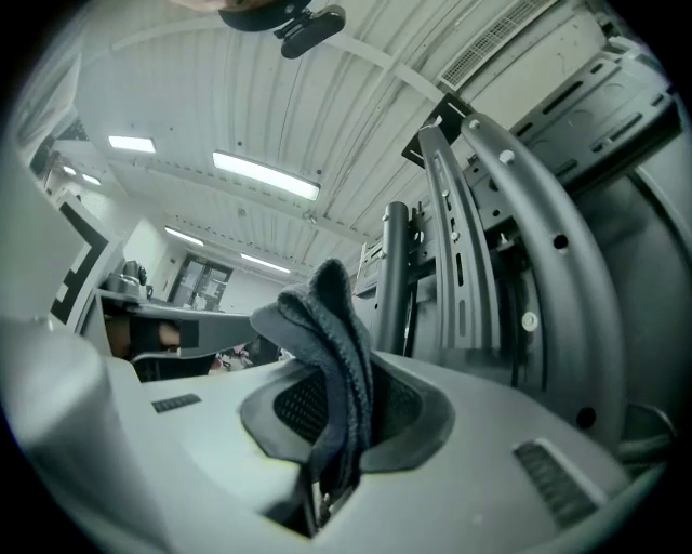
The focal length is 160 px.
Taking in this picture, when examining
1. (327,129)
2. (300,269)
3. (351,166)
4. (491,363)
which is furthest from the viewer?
(300,269)

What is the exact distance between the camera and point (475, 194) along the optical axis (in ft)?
0.577

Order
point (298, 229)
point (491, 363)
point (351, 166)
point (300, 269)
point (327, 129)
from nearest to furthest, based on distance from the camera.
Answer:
point (491, 363) < point (327, 129) < point (351, 166) < point (298, 229) < point (300, 269)

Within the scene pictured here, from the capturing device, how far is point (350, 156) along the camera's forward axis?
148.1 cm

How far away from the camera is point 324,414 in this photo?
0.265ft

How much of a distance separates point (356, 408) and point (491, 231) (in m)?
0.211

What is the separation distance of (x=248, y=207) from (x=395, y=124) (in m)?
2.476

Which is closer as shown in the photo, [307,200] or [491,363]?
[491,363]

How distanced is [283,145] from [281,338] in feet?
6.717

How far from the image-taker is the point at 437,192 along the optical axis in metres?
0.249

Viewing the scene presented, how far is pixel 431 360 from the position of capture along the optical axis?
0.690 feet

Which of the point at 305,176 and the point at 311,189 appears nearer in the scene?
the point at 311,189

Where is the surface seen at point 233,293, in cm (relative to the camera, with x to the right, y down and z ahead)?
(-364.5, 65.8, 446.2)

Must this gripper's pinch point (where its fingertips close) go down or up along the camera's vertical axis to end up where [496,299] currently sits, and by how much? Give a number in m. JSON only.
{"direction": "up", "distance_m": 0.028}

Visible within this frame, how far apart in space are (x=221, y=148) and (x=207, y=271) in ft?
14.249

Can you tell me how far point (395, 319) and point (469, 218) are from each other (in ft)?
0.542

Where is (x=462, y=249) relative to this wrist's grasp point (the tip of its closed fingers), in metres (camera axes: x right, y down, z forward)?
(0.144, -0.081, 0.068)

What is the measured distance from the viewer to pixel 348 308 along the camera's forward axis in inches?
3.45

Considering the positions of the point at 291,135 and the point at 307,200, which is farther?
the point at 307,200

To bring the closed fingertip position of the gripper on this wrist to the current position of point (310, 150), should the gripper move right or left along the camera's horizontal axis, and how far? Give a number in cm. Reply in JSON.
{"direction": "left", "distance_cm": 40.2}

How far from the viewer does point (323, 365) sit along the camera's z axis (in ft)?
0.262

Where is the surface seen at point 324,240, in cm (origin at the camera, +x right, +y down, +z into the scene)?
(-46.3, -60.2, 301.6)

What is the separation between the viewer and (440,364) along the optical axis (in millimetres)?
193

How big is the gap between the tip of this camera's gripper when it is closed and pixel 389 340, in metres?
0.117

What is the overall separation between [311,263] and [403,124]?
11.275 feet

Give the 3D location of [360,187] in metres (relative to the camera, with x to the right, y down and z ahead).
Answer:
(0.132, -1.021, 1.830)

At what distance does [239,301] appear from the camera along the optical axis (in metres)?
4.488
